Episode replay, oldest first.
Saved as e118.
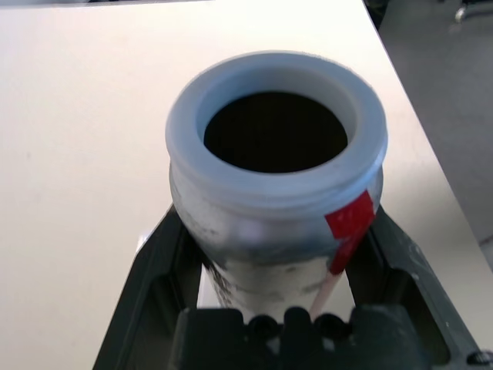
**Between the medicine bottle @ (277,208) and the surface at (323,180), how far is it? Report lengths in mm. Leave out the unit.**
11

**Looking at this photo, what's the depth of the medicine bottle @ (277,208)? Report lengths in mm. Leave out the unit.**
62

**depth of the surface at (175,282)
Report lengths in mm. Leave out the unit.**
82

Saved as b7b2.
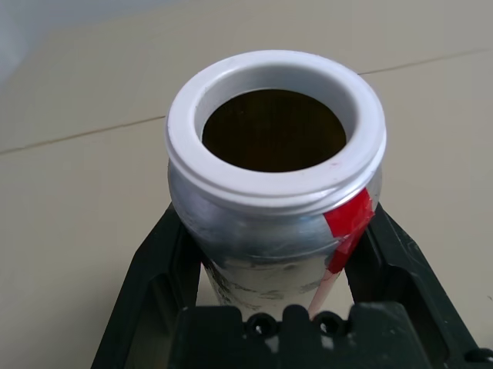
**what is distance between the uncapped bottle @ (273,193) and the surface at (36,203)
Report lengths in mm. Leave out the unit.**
302

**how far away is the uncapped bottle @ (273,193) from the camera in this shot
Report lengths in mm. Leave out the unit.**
60

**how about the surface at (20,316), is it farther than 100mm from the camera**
Yep

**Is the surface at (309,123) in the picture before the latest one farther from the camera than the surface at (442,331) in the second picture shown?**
Yep

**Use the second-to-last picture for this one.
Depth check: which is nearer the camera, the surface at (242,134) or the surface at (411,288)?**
surface at (411,288)

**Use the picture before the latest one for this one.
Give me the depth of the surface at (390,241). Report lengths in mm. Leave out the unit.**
83

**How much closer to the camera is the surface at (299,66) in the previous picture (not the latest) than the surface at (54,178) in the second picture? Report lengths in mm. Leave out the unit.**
221

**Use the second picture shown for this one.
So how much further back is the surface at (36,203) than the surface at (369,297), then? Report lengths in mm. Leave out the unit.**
197

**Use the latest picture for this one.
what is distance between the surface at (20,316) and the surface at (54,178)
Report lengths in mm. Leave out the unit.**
134

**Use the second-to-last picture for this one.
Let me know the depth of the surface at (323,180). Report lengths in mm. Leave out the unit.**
62

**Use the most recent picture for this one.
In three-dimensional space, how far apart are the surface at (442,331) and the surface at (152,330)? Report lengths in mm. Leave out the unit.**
67

